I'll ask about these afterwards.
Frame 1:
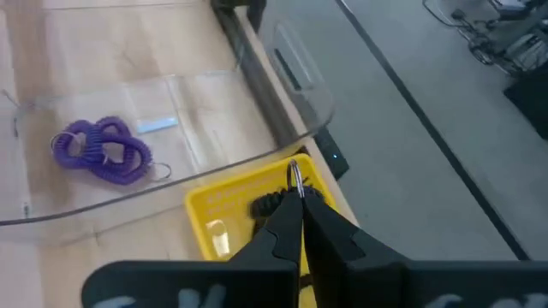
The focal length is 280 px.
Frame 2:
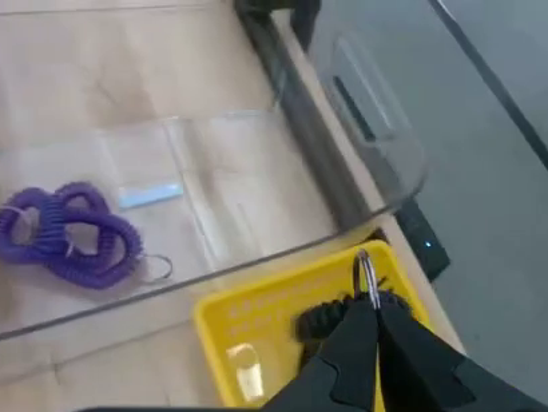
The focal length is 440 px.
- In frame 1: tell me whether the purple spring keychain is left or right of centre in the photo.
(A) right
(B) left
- (B)
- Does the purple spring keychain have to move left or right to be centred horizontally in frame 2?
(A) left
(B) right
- (B)
